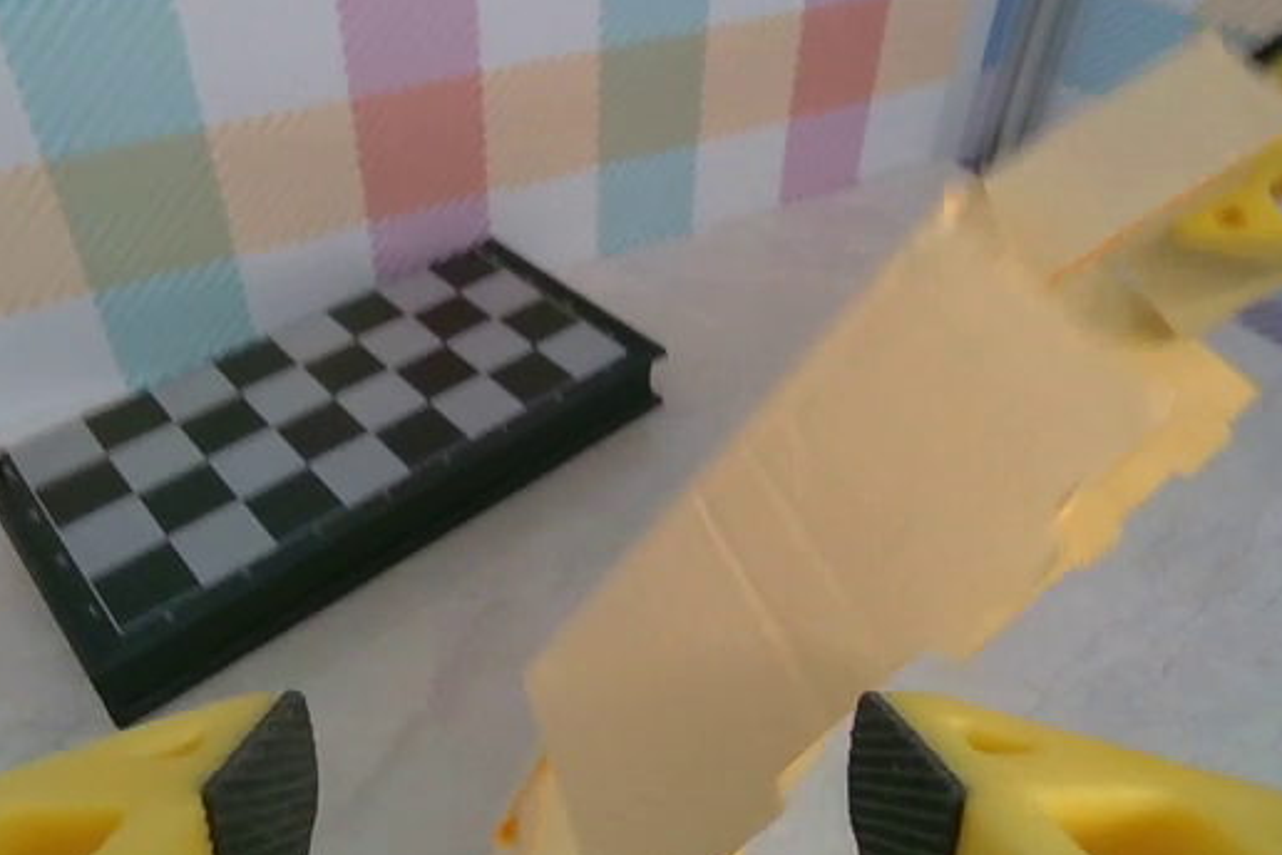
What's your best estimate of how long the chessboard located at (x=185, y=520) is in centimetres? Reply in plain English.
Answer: The actual length of the chessboard located at (x=185, y=520) is close to 35.2 cm.
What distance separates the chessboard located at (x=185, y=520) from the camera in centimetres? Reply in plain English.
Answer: By my estimate, the chessboard located at (x=185, y=520) is 49.3 cm from the camera.
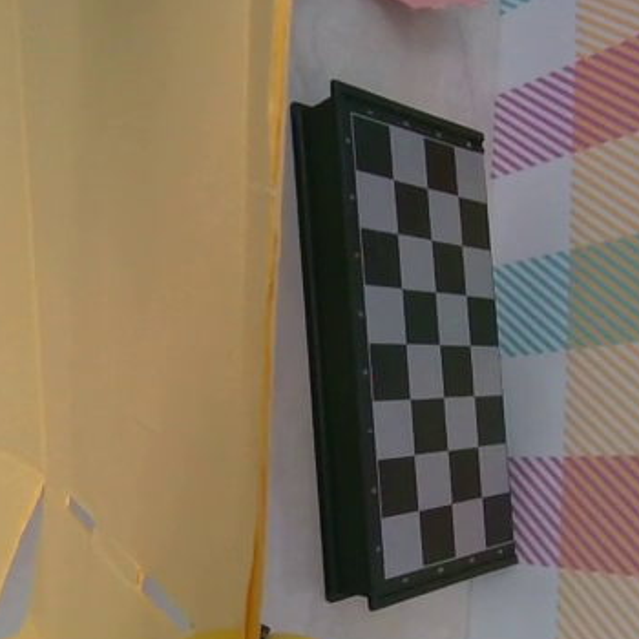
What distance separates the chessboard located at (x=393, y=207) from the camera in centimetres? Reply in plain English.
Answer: By my estimate, the chessboard located at (x=393, y=207) is 51.2 cm from the camera.
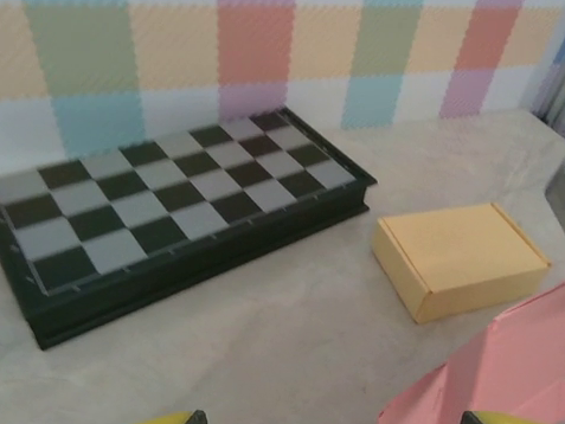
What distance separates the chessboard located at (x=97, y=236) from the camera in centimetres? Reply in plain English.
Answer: By my estimate, the chessboard located at (x=97, y=236) is 39.8 cm from the camera.
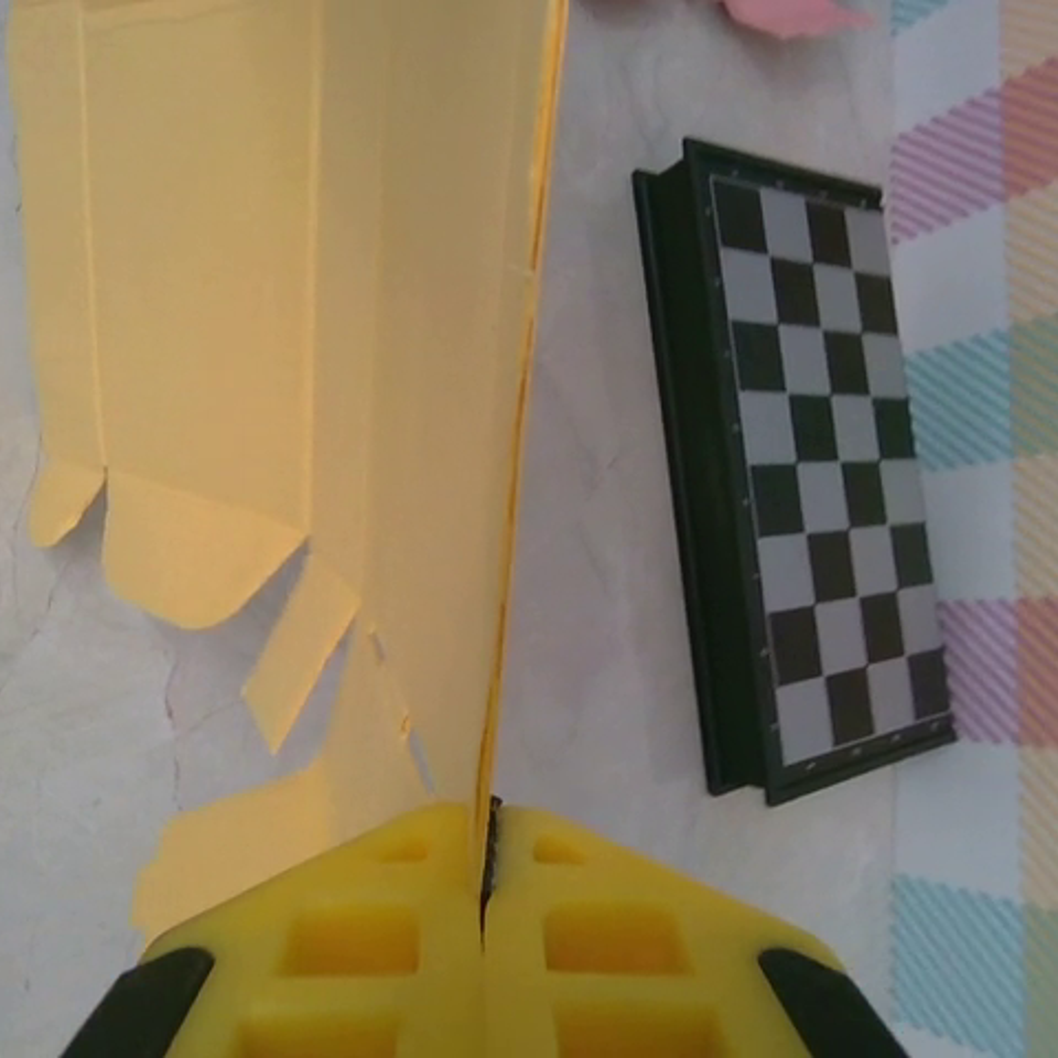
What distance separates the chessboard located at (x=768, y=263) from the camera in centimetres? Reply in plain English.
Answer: By my estimate, the chessboard located at (x=768, y=263) is 48.8 cm from the camera.
